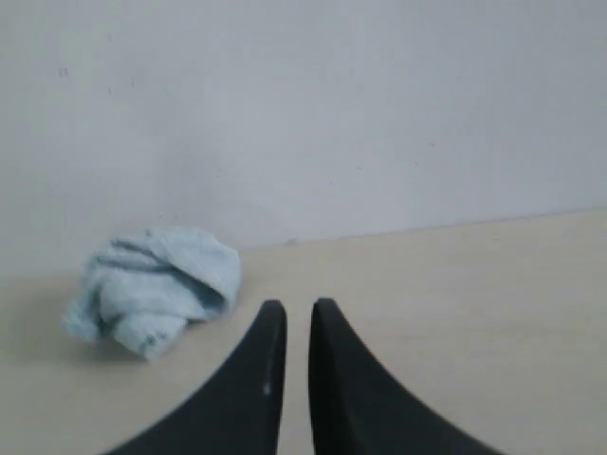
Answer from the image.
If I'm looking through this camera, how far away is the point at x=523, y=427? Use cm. about 33.3 centimetres
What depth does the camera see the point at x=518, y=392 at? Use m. about 0.363 metres
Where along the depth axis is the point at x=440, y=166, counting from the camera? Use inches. about 25.0 inches
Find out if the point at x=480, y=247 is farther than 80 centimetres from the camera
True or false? false
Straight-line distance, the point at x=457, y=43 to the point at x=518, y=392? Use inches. about 15.5 inches
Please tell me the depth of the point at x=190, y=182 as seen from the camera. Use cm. about 71.2 centimetres
